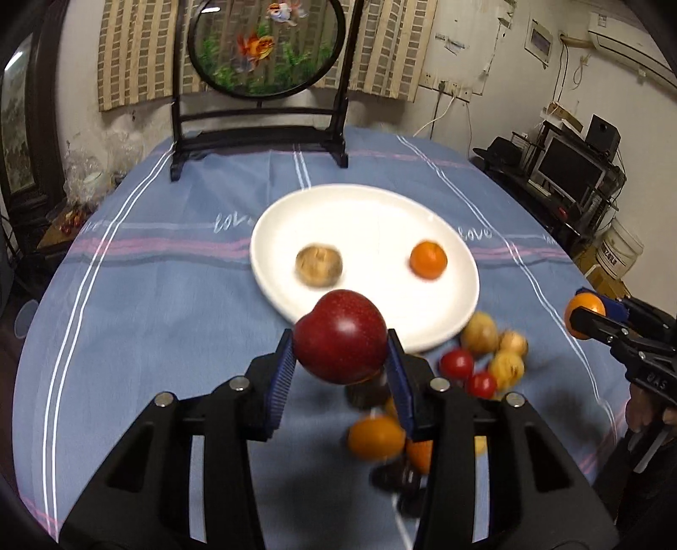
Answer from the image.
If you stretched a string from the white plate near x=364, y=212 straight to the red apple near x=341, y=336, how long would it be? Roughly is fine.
Measured point to point, the white plate near x=364, y=212 and the red apple near x=341, y=336 are 0.28 m apart.
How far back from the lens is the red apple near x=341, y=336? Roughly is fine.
The distance between the lens and the red apple near x=341, y=336 is 0.10 m.
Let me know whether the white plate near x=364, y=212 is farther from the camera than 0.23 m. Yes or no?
Yes
